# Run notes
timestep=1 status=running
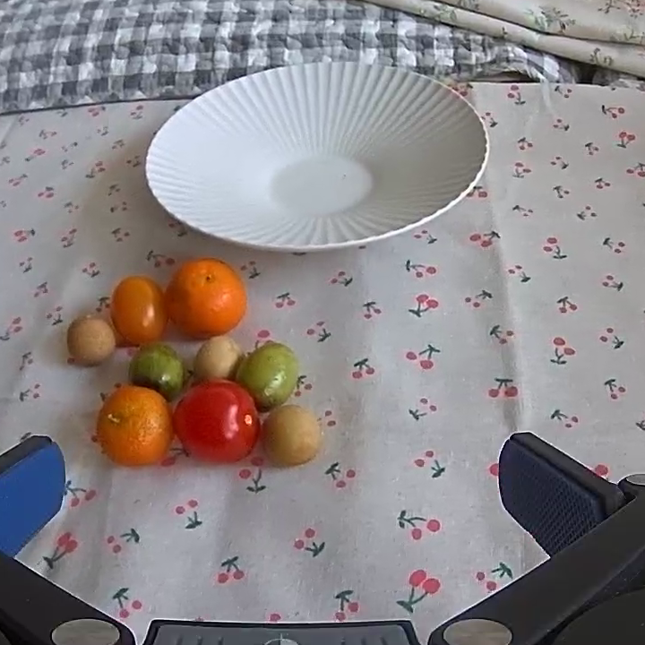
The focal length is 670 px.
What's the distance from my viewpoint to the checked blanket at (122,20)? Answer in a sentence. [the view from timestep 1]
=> The distance between the lens and the checked blanket at (122,20) is 572mm.
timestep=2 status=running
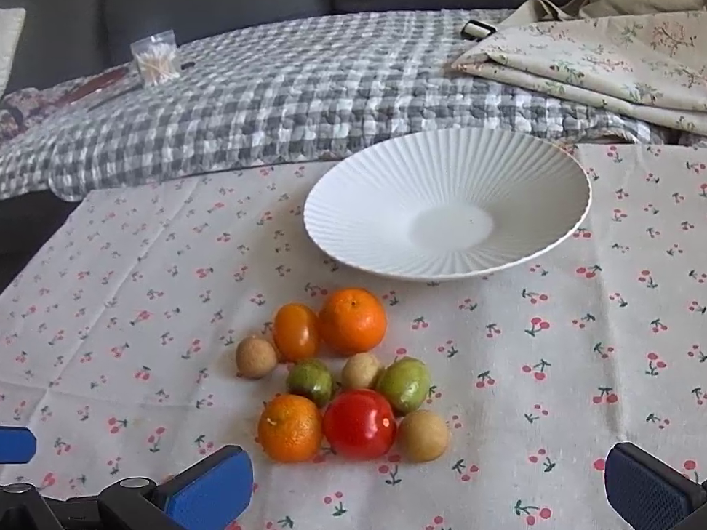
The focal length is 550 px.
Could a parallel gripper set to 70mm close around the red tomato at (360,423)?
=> Yes
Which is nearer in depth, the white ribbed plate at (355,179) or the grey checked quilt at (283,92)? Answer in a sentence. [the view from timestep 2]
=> Of the white ribbed plate at (355,179) and the grey checked quilt at (283,92), nearest the camera position is the white ribbed plate.
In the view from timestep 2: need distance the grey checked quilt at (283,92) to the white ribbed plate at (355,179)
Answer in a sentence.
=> Going straight from the grey checked quilt at (283,92) to the white ribbed plate at (355,179) covers 209mm.
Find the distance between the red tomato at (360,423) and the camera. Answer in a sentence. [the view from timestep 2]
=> From where the picture was taken, the red tomato at (360,423) is about 270mm away.
